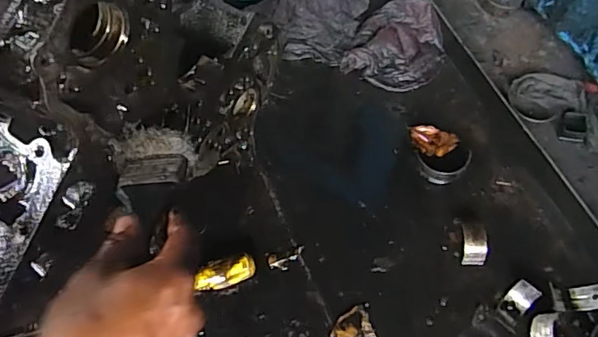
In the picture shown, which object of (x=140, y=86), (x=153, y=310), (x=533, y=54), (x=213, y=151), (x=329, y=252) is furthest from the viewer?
(x=533, y=54)

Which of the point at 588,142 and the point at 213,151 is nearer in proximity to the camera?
the point at 213,151

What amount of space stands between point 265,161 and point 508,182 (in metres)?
0.31

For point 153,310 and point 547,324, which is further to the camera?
point 547,324

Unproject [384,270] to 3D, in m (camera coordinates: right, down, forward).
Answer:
(0.100, 0.120, 0.580)

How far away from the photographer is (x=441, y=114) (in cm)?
68.1

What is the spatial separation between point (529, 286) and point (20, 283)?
498 millimetres

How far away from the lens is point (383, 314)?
558 millimetres

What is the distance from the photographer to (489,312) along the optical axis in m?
0.56

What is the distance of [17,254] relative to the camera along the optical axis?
0.36 metres

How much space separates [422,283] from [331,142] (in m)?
0.21

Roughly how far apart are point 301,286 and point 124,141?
0.28 m

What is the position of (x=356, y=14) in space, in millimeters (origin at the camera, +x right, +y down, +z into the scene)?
(86, -231, 740)

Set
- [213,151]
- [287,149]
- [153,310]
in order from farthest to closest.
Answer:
1. [287,149]
2. [213,151]
3. [153,310]

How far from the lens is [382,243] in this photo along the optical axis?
0.60 meters

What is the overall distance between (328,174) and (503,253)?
23.2 cm

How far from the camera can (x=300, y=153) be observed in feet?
2.16

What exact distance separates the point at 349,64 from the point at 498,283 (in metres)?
0.35

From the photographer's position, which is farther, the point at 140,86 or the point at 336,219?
the point at 336,219

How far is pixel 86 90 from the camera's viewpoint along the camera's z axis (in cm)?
33.3

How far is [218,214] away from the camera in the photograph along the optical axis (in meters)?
0.61

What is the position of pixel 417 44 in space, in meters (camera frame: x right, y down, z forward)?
(0.175, -0.183, 0.726)

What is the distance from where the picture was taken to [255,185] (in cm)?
62.9
